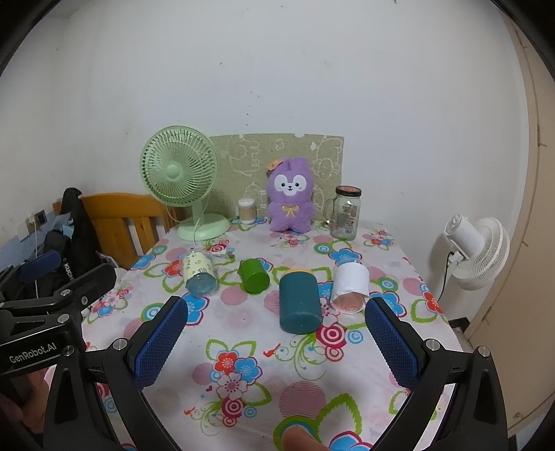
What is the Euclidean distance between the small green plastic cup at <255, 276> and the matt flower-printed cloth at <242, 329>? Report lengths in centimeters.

roughly 9.9 centimeters

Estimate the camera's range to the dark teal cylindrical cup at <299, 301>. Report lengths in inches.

Somewhere near 11.9 inches.

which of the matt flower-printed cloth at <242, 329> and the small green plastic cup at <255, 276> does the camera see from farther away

That would be the small green plastic cup.

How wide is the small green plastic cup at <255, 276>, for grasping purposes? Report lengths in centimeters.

5.1 centimeters

